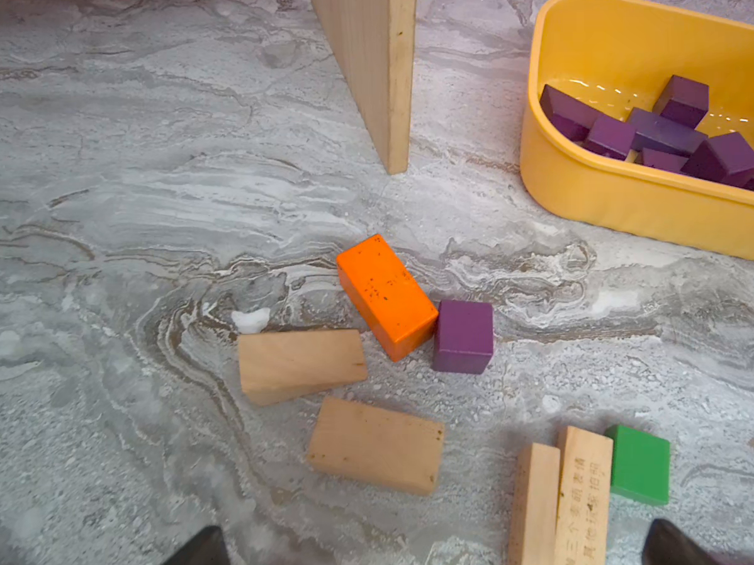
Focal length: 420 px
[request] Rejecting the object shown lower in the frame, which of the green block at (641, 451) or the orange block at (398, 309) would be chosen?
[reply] the orange block
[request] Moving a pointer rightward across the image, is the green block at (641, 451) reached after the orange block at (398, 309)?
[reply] yes
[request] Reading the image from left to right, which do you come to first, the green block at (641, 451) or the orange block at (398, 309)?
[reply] the orange block
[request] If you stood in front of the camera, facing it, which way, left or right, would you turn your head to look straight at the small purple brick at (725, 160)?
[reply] left
